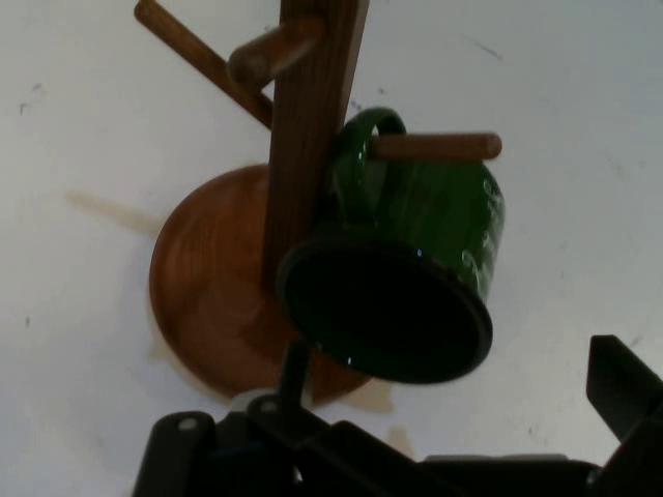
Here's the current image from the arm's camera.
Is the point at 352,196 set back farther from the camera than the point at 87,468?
No.
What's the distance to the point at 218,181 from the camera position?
Roughly 38.5 centimetres.
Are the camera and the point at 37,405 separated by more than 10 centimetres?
Yes.
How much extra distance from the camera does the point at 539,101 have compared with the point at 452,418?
Roughly 13.1 centimetres.
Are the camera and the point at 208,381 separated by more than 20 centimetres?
Yes.
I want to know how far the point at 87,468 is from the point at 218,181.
Roughly 17.4 centimetres.
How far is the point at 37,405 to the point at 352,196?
Roughly 20.3 centimetres.
